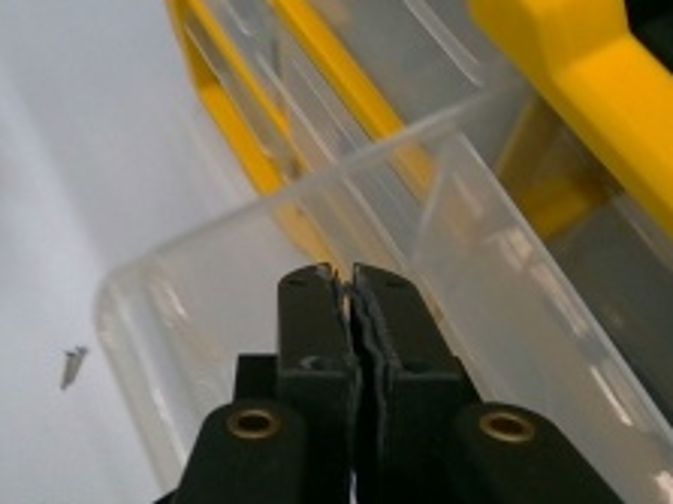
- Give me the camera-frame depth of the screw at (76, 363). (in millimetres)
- 405 millimetres
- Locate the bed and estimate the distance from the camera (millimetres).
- No bed visible
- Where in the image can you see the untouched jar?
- Not in frame
